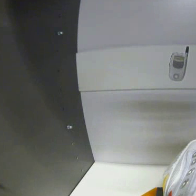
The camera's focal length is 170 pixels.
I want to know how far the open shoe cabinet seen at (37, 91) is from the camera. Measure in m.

I'd estimate 0.216 m.

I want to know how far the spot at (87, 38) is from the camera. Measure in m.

I'd estimate 0.284 m.

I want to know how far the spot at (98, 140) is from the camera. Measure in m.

I'd estimate 0.318 m.

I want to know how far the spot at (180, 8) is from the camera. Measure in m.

I'd estimate 0.209 m.

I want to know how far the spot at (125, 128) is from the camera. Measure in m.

I'd estimate 0.287 m.

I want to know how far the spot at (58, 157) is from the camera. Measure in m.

I'd estimate 0.240 m.

